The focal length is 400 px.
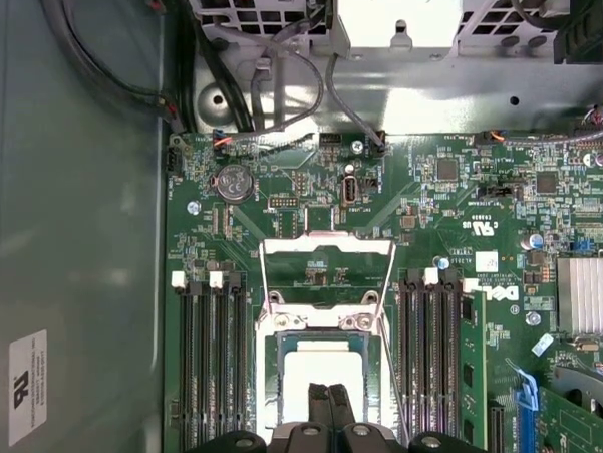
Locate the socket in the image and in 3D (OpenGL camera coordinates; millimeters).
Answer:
[266,388], at (-20, -91, -221)

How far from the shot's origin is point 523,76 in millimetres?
246

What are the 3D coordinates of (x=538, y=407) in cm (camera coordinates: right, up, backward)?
(12.6, -9.6, -20.6)

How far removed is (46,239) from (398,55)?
0.145 metres

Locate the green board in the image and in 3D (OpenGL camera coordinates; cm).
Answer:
[424, 203], at (7.1, 1.3, -22.9)

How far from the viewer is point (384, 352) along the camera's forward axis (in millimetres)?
221

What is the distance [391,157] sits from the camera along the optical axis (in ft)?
0.759

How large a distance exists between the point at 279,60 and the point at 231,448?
22.2 centimetres

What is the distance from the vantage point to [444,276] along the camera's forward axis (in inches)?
8.24

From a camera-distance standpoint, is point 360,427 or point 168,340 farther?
point 168,340

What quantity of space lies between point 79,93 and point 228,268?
11.6 cm

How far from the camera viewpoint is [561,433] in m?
0.187

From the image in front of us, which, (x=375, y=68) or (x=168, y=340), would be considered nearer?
(x=168, y=340)

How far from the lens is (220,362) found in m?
0.223

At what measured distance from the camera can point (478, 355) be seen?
196 millimetres

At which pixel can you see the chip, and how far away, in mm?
(320, 370), 215 mm

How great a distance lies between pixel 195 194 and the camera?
0.231 m

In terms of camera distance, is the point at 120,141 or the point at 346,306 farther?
the point at 346,306

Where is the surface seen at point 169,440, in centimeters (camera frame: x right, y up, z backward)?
(-7.5, -12.1, -22.2)

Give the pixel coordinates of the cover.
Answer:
[324,244]
